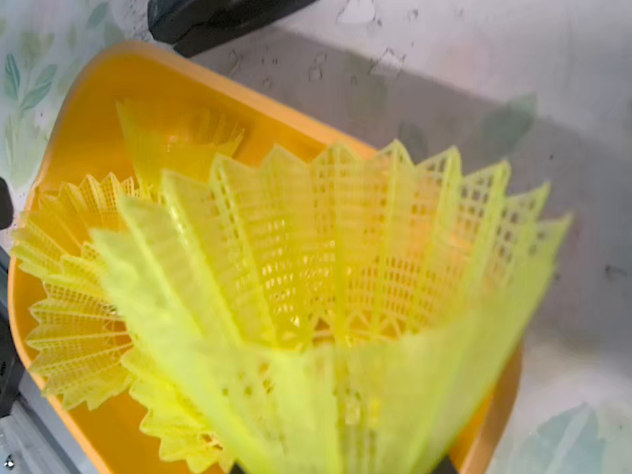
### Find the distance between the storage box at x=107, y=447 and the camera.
21.1 cm

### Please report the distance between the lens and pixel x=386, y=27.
21.6 cm

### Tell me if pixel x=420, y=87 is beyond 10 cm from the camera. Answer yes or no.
yes

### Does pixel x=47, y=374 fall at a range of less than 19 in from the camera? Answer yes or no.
yes

